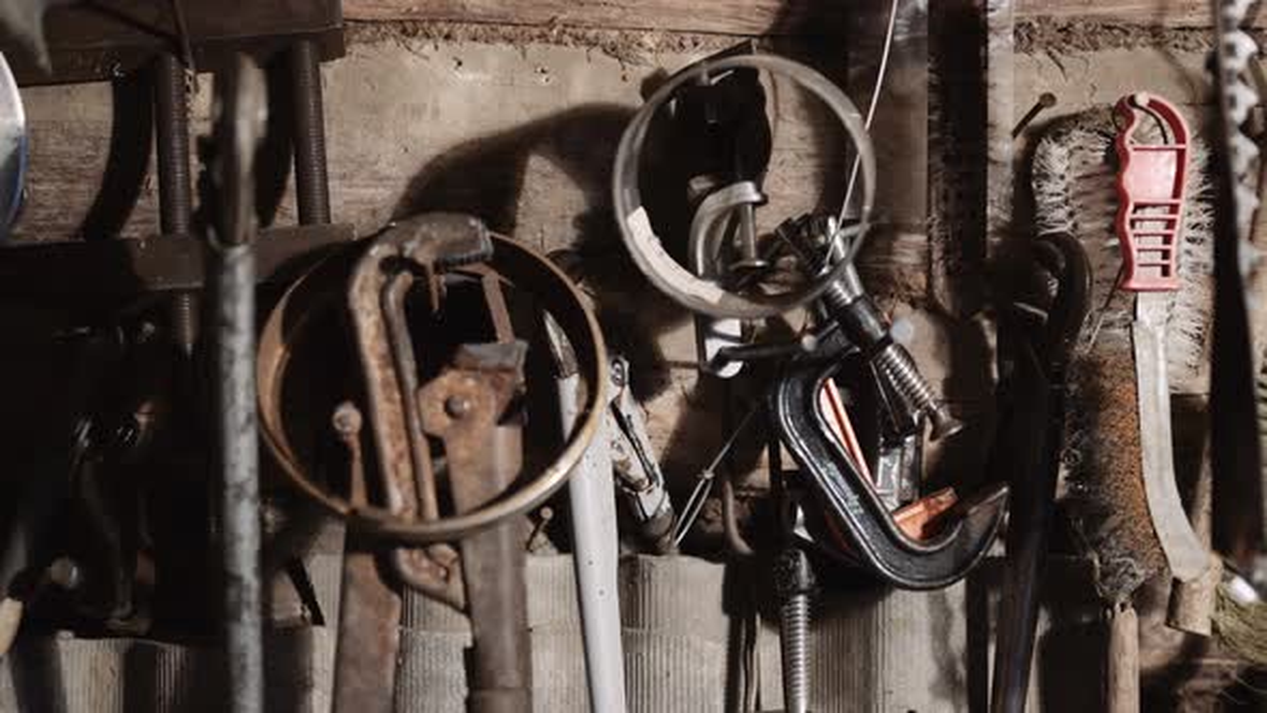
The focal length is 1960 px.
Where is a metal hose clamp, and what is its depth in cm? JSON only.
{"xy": [653, 245], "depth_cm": 111.8}
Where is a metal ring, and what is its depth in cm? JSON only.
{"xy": [497, 510], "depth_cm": 102.9}
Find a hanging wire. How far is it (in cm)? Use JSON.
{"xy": [707, 482], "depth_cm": 120.0}
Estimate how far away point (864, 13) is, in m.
1.19
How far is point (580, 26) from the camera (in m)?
1.22
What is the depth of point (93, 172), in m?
1.22
